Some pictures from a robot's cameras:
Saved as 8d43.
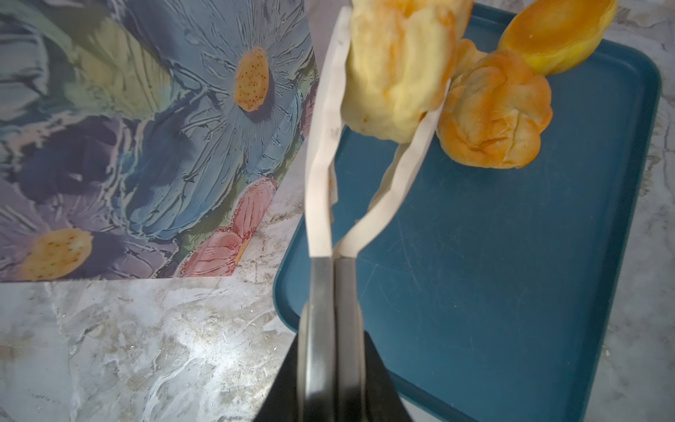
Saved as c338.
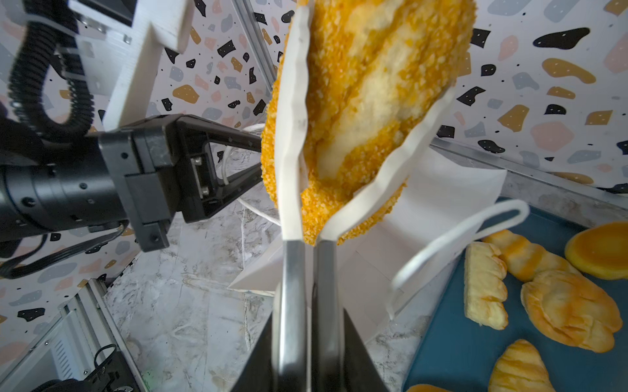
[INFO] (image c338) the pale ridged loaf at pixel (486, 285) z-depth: 30.8 cm.
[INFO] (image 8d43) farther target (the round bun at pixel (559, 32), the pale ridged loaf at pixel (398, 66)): The round bun.
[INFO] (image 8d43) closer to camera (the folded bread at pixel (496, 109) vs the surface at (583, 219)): The folded bread at pixel (496, 109).
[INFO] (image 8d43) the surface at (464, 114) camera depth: 19.2 cm.
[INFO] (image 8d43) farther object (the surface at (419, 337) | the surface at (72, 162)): The surface at (419, 337).
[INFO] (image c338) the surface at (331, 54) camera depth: 8.7 cm.
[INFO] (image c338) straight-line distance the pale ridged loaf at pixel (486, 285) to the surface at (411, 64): 34.8 cm.
